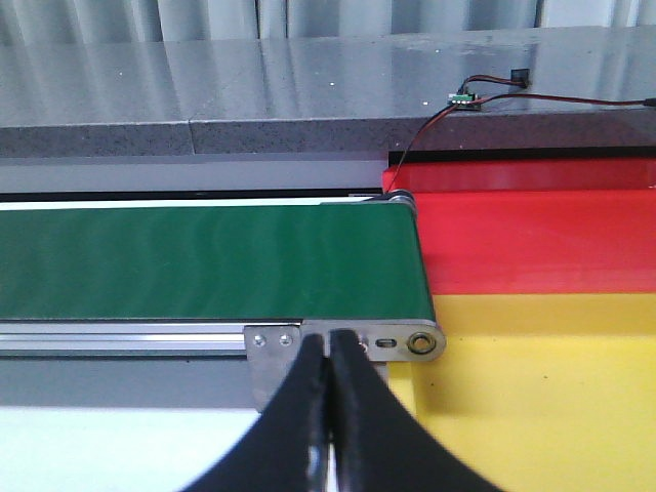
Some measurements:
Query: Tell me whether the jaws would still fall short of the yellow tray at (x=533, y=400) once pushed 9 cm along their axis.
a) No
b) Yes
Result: b) Yes
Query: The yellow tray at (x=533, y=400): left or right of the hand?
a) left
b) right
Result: b) right
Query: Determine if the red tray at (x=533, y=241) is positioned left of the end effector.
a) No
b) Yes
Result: a) No
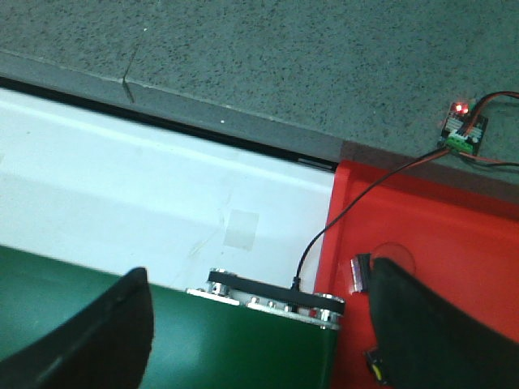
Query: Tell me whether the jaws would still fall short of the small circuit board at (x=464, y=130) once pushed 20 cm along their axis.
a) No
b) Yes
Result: b) Yes
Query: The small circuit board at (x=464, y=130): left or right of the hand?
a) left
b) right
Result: b) right
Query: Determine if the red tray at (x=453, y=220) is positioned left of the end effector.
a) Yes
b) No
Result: b) No
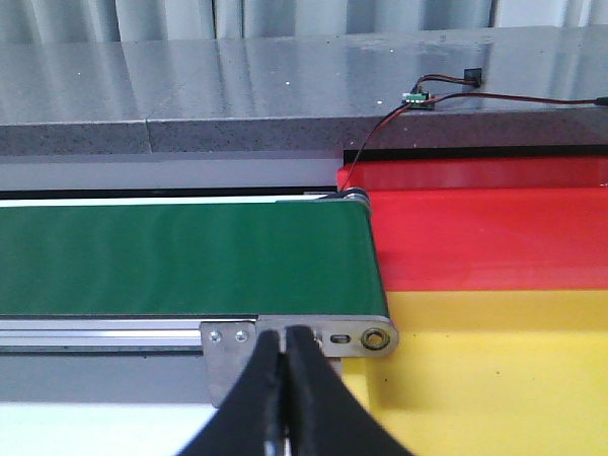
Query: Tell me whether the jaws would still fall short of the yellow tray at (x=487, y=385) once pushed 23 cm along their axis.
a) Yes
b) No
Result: b) No
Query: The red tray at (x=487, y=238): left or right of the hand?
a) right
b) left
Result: a) right
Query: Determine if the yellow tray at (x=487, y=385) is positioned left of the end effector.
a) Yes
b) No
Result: b) No
